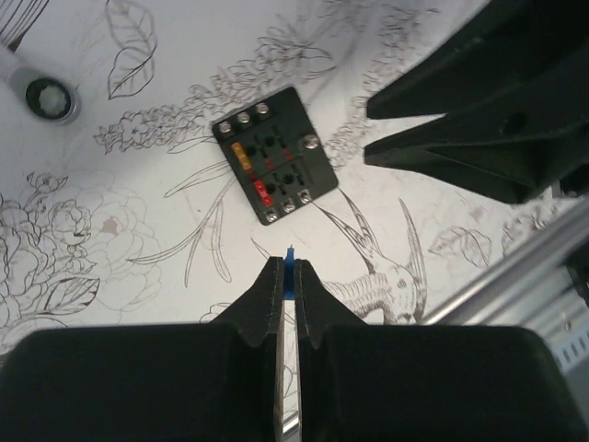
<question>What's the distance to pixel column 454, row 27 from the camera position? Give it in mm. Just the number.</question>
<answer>290</answer>
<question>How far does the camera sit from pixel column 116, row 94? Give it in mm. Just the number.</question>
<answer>248</answer>
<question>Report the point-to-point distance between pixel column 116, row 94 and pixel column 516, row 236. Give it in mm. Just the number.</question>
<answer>363</answer>
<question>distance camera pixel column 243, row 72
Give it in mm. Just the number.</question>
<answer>263</answer>
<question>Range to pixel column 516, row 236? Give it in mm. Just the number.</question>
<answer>341</answer>
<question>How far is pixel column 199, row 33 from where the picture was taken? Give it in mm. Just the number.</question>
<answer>252</answer>
